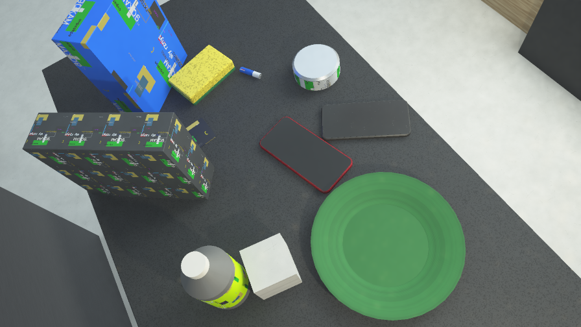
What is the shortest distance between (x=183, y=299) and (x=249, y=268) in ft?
0.438

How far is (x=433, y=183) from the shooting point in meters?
0.617

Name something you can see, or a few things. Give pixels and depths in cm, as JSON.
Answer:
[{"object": "bottle", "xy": [214, 278], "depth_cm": 48.6}, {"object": "plate", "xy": [388, 246], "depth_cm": 58.2}, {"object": "sponge", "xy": [201, 74], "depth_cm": 75.7}, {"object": "can", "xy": [316, 67], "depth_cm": 71.0}]

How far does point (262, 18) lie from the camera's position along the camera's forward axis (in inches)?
32.82

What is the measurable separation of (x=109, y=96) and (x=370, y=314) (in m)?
0.556

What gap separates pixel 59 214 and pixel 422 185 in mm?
1425

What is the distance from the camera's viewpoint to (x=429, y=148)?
2.114 ft

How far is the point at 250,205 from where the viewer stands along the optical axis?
649 millimetres

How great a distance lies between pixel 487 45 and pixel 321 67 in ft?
3.766

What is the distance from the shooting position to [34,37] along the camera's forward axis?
2006 millimetres

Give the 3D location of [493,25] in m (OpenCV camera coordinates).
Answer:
(0.808, -0.548, 1.599)

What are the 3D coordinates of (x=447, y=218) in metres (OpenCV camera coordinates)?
(0.224, 0.079, 0.572)

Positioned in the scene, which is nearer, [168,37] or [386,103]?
[386,103]

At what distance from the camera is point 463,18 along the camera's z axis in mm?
1639

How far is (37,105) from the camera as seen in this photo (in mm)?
1795

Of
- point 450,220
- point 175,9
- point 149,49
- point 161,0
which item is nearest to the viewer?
point 450,220

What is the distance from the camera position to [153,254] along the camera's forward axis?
0.638 metres

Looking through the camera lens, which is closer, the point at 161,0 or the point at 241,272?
the point at 241,272
